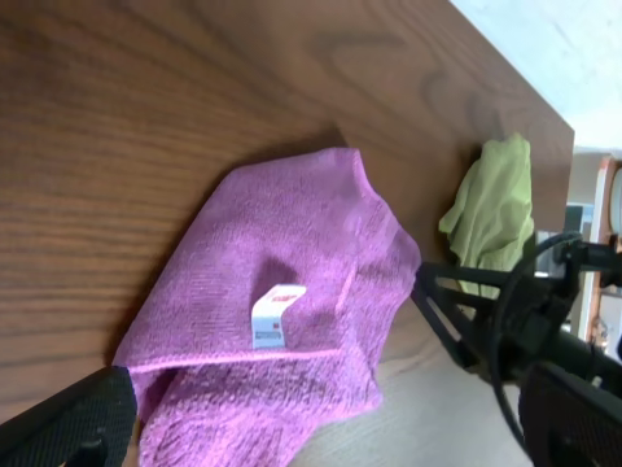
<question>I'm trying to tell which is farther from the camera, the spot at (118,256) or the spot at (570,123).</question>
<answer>The spot at (570,123)</answer>
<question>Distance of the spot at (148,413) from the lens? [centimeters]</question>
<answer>Roughly 20.5 centimeters</answer>
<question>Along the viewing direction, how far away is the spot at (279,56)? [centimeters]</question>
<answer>Roughly 24.9 centimeters</answer>
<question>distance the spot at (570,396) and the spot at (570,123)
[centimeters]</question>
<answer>Roughly 86.2 centimeters</answer>
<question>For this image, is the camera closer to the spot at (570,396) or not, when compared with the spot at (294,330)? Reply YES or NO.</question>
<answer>YES</answer>
